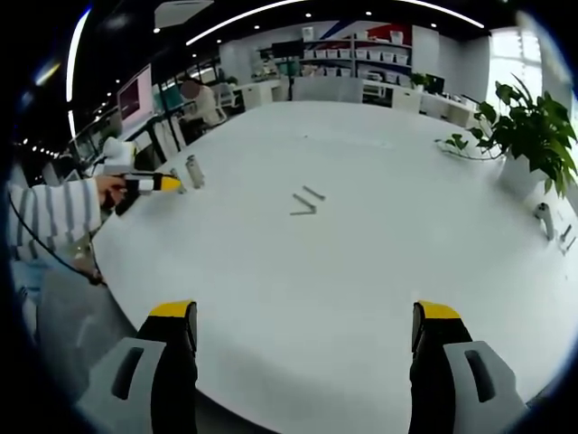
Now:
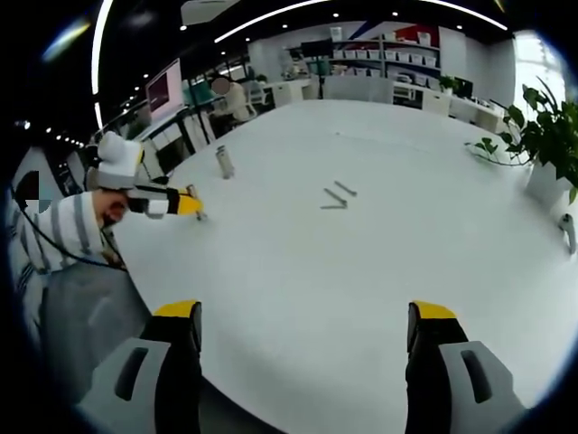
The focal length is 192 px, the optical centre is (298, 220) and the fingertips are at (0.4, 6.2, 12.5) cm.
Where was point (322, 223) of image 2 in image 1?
[294, 229]
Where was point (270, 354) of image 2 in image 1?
[263, 360]
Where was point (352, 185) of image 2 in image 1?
[321, 189]
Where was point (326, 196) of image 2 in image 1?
[295, 202]
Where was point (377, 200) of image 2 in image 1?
[348, 202]
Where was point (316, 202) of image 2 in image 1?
[286, 208]
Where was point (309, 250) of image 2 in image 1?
[282, 257]
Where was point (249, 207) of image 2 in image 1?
[221, 216]
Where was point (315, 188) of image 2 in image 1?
[285, 194]
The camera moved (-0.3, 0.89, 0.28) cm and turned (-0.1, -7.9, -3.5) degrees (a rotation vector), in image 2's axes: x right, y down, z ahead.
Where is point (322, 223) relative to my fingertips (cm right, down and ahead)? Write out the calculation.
In image 1: (294, 229)
Lens distortion: small
Corrected for the turn = (294, 229) rotated by (0.1, 7.9, 3.5) degrees = (320, 229)
Disparity in y = 229 − 223 = 6 px, too small to triangulate
Depth ≈ 26.4 cm
Right of the camera = (x − centre x) × depth / focal length = (322 − 298) × 26.4 / 192 = 3.3 cm
Down from the camera = (y − centre y) × depth / focal length = (223 − 220) × 26.4 / 192 = 0.4 cm
From the fingertips = (right, down, depth) − fingertips = (3.3, 0.4, 26.4) − (0.4, 6.2, 12.5) = (2.9, -5.8, 13.9) cm
Between the fingers? no
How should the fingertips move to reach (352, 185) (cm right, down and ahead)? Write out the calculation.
In image 1: (321, 189)
Lens distortion: small
Corrected for the turn = (321, 189) rotated by (0.1, 7.9, 3.5) degrees = (350, 190)
Disparity in y = 190 − 185 = 5 px, too small to triangulate
Depth ≈ 31.7 cm
Right of the camera ≈ 9.3 cm
Down from the camera ≈ -5.9 cm
From the fingertips = (right, down, depth) − fingertips = (9.3, -5.9, 31.7) − (0.4, 6.2, 12.5) = (8.9, -12.1, 19.2) cm
Between the fingers? no
